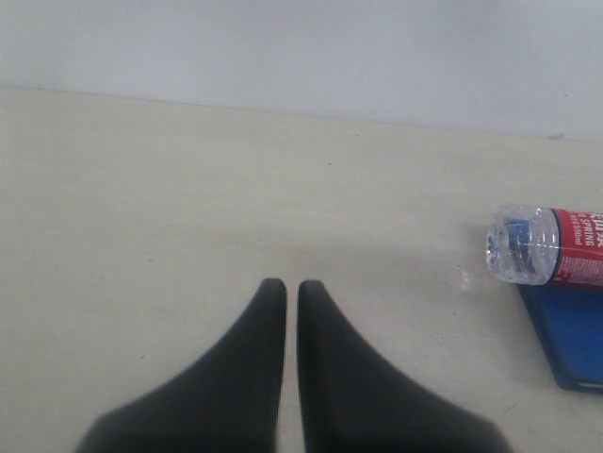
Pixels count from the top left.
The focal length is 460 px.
How far away from the viewer does the point at (181, 50) sit, in cm? Reply in plain English.

The distance between the lens and the point at (181, 50) is 61.8cm.

camera to the point at (268, 295) distance pls
(in cm) Reply in plain English.

The distance from the camera to the point at (268, 295) is 10.5cm.

Find the depth of the point at (149, 354). (in cm) Reply in plain English.

The distance between the lens and the point at (149, 354) is 31.5cm.

Would the point at (192, 375) be more than 5.3cm from the camera in this shot? Return a boolean.

True

Distance between the point at (192, 375) and the point at (155, 322) please
(in cm) Reply in plain English.

The point at (155, 322) lies at a distance from the point at (192, 375) of about 28.7cm.

If I drew a straight line from the point at (268, 295) to the point at (181, 50), how long would it be, in cm? Reply in plain English.

The estimated distance from the point at (181, 50) to the point at (268, 295) is 58.0cm.

